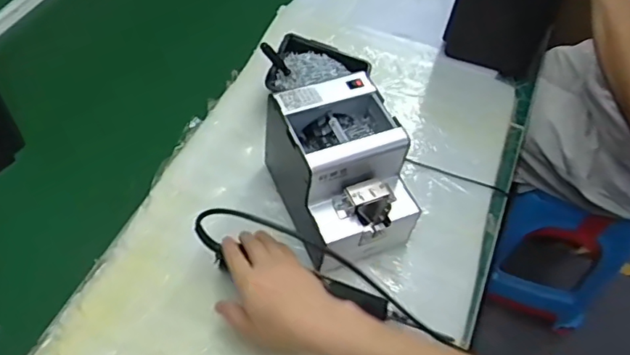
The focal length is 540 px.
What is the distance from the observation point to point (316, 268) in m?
0.64

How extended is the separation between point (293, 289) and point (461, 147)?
40.9cm

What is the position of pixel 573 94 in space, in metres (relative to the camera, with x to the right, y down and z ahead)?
(0.508, -0.163, 1.095)

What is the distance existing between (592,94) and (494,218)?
1.520 ft

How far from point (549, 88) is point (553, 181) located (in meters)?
0.18

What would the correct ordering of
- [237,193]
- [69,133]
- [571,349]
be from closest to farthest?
[237,193] < [69,133] < [571,349]

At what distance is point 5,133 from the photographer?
72.4cm

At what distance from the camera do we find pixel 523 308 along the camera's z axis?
1359mm

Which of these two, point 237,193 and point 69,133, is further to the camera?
point 69,133

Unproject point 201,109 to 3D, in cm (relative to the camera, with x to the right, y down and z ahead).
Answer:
(-17.3, -10.2, 80.7)

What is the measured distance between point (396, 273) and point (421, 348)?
0.18 m

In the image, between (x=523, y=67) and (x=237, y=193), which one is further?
(x=523, y=67)

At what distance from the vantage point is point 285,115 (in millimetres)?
622

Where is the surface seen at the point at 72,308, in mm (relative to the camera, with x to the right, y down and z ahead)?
(-279, 151, 601)

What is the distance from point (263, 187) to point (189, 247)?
13.1 centimetres

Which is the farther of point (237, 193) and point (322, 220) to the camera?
point (237, 193)

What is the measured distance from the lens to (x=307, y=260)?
649 millimetres

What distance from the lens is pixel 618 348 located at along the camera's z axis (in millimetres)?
1347

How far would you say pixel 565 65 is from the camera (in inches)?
45.96

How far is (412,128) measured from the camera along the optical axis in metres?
0.83

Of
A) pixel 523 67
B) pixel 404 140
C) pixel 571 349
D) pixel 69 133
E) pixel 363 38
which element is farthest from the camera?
pixel 571 349

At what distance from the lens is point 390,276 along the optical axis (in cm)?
66.6

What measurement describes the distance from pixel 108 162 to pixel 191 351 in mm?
331
